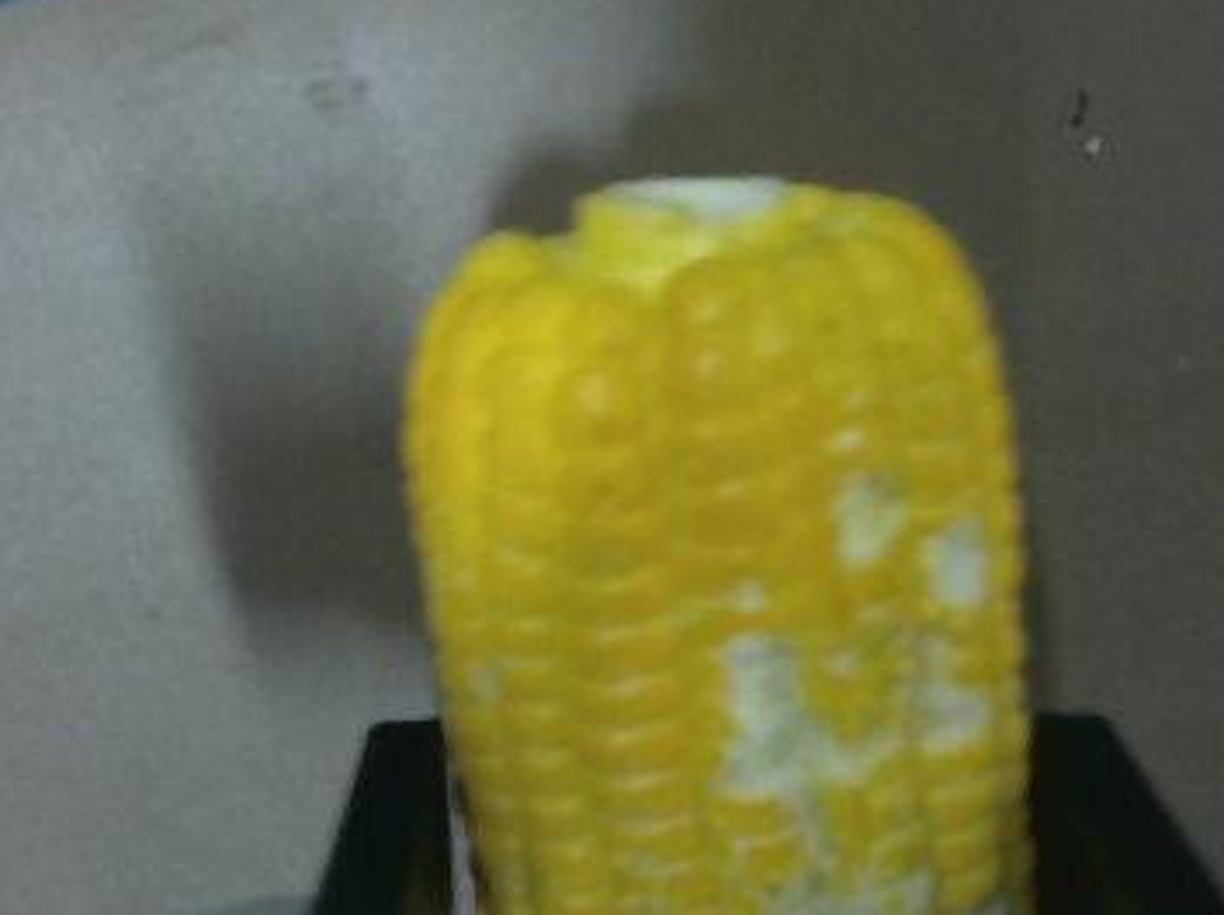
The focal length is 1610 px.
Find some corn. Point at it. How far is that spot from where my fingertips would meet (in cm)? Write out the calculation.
Where the fingertips would meet: at (730, 808), depth ≈ 16.0 cm
Corn: at (702, 538), depth ≈ 12.4 cm
Forward = object depth - fingertip depth = 12.4 - 16.0 = -3.6 cm
Right of the fingertips ≈ -0.5 cm
Down from the fingertips ≈ -3.4 cm
Straight-line distance = √(forward² + right² + down²) = √((-3.6)² + (-0.5)² + (-3.4)²) = 5.0 cm
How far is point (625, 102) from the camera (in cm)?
16.1
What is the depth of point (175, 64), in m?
0.16
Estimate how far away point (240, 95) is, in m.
0.16
